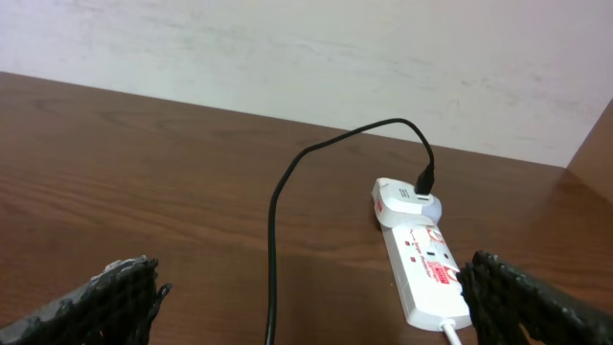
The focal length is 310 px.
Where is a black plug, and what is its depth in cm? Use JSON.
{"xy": [424, 183], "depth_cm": 34.3}
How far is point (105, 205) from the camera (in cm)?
33.8
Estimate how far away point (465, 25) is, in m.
0.523
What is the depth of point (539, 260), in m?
0.381
